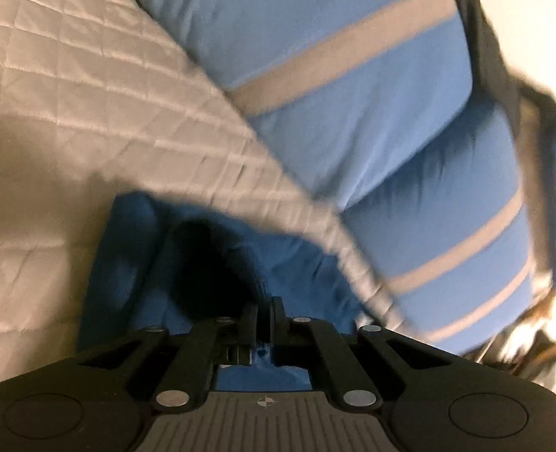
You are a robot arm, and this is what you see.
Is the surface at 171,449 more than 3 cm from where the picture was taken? yes
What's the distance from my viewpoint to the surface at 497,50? about 38.1 cm
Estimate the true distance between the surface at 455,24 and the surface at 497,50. about 18.1 cm
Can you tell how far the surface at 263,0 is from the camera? about 24.7 cm
